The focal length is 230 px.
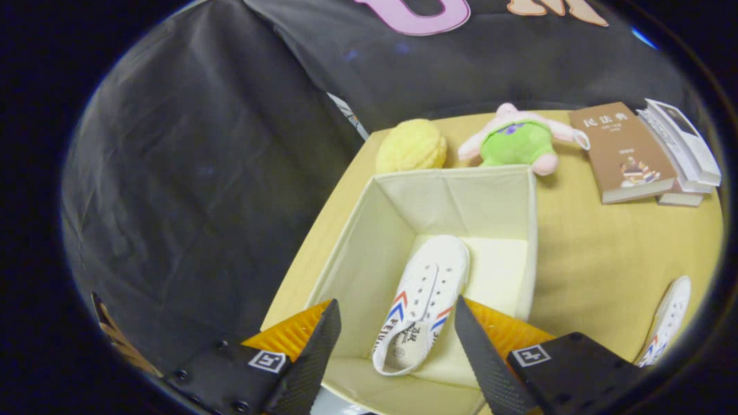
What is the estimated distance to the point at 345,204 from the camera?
2.042 feet

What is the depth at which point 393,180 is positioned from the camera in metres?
0.28

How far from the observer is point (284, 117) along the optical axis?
2.358ft

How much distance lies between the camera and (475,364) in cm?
7.9

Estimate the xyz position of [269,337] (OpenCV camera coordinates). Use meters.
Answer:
(-0.053, 0.072, 0.088)

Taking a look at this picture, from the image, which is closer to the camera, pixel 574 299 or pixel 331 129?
pixel 574 299

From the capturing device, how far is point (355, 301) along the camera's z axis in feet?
0.88

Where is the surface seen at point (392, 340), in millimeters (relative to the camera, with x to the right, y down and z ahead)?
(24, 195, 244)

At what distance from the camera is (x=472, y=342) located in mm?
94

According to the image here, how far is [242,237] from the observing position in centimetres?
66.5

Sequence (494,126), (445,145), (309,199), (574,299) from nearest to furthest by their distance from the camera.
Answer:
(574,299)
(494,126)
(445,145)
(309,199)

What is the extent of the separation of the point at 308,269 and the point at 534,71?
90.0 centimetres

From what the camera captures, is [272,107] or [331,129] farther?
[331,129]

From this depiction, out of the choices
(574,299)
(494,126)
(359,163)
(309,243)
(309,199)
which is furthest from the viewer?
(309,199)

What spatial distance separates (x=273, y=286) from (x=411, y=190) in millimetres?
720

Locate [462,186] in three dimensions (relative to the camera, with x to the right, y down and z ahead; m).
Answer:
(0.103, -0.028, 0.237)

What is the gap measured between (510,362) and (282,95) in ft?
3.00

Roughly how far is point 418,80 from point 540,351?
803 millimetres

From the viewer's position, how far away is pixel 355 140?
969mm

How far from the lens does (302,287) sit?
0.52m

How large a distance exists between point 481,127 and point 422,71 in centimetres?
30.0

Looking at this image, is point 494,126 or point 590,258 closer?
point 590,258

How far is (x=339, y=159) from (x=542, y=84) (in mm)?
821
